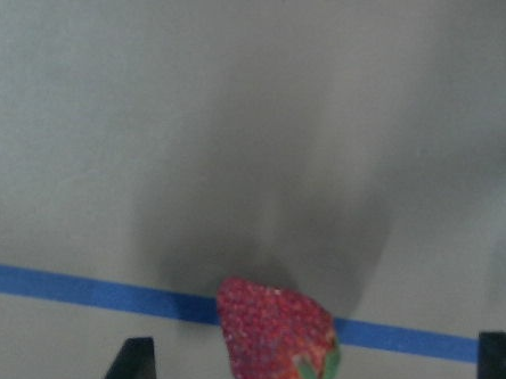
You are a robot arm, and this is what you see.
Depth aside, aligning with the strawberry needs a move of 0.4 inches to the left and 0.5 inches up.
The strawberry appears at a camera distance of 5.5 inches.
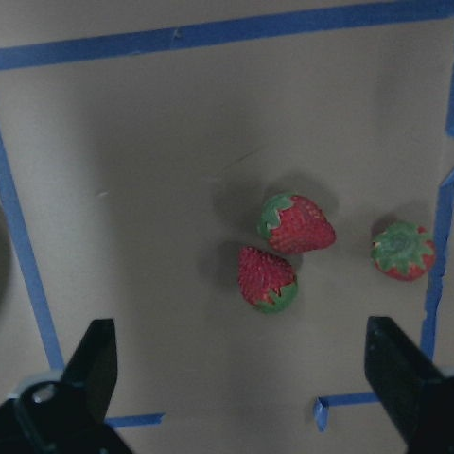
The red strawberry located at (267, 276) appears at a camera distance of 9.2 inches.
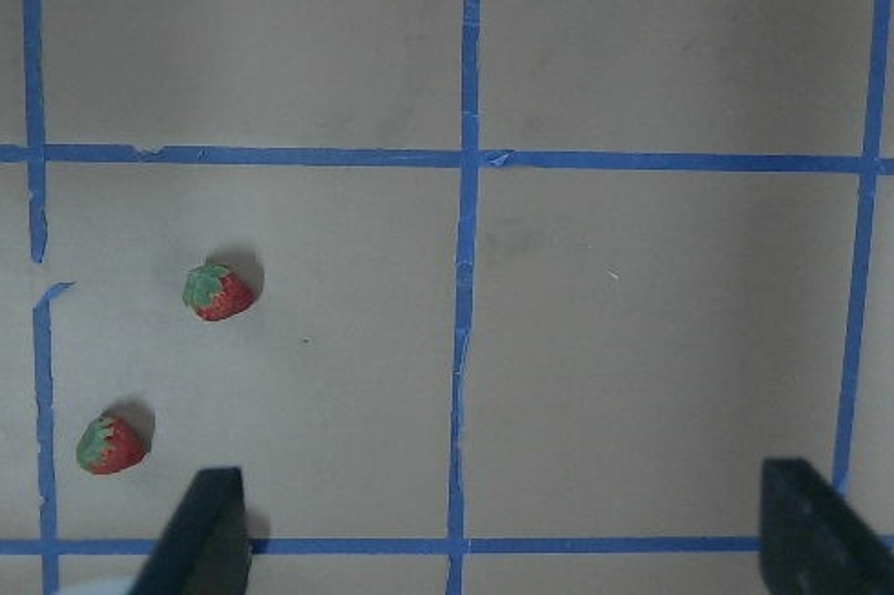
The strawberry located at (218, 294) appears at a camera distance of 18.1 inches.
